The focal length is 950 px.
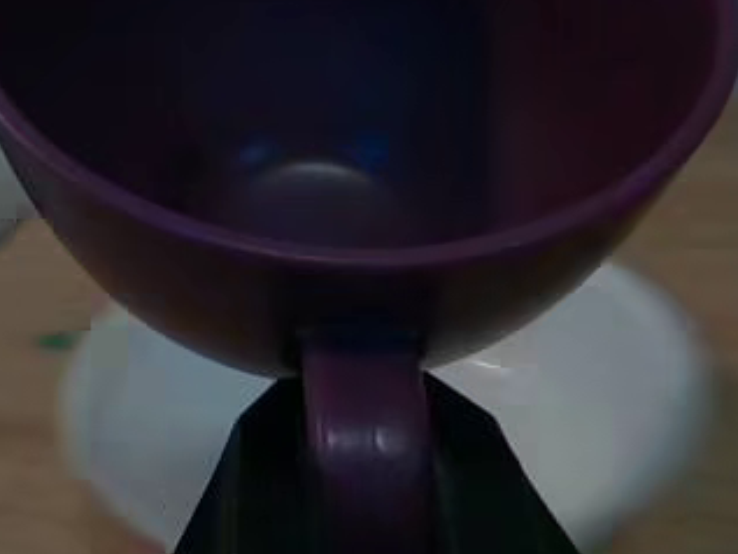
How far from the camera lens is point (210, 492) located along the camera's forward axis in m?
0.082

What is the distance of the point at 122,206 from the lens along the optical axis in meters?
0.080

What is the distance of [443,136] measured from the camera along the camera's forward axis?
0.520ft

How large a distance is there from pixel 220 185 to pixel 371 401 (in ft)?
0.288

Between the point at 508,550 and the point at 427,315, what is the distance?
0.023m

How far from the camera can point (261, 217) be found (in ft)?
0.538

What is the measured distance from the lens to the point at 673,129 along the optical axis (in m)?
0.103

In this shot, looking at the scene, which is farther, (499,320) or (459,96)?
(459,96)

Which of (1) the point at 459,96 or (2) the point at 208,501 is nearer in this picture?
(2) the point at 208,501

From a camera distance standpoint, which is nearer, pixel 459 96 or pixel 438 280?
pixel 438 280

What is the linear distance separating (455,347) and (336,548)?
0.028 meters

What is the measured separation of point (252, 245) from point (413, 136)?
88 mm

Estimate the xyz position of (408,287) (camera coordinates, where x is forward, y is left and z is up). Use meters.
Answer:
(0.083, -0.003, -0.001)

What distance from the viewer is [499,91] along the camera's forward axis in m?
0.149

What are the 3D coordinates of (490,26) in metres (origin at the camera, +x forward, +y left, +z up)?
(0.146, -0.017, 0.037)

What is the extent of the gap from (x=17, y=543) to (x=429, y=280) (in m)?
0.197

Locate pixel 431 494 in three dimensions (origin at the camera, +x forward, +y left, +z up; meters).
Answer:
(0.083, -0.005, -0.019)

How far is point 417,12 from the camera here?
0.151 m

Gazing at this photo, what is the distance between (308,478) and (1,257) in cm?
35.6

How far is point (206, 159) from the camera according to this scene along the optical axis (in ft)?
0.532

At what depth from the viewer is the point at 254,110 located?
16.3 centimetres
